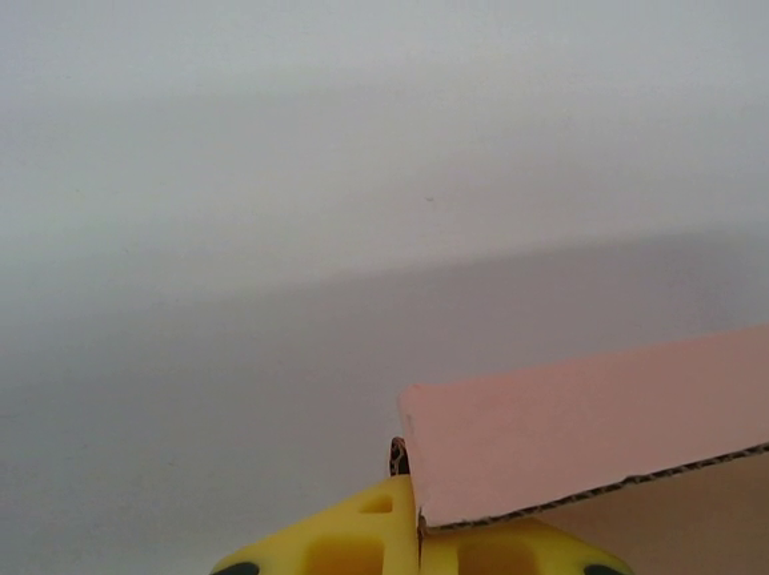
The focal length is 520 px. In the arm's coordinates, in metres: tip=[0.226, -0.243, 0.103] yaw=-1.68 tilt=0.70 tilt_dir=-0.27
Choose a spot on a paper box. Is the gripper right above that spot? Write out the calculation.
Paper box: pixel (627, 433)
Where the gripper would land: (396, 479)
Gap right in the picture ≈ 0.028 m
Gap up in the picture ≈ 0.013 m
Picture right, in the arm's axes = (cos(yaw), sin(yaw)) = (cos(-1.68), sin(-1.68)) = (-0.109, -0.994)
Picture up, in the arm's axes = (-sin(yaw), cos(yaw)) = (0.994, -0.109)
Move = gap right × picture right + gap up × picture up = 0.028 × (-0.109, -0.994) + 0.013 × (0.994, -0.109) = (0.010, -0.029) m
New position = tip + move = (0.226, -0.243) + (0.010, -0.029) = (0.236, -0.272) m
Distance to move = √(0.010² + (-0.029)²) = 0.031 m
Lined up (within 0.02 m)? 0.031 ≥ 0.02, so no
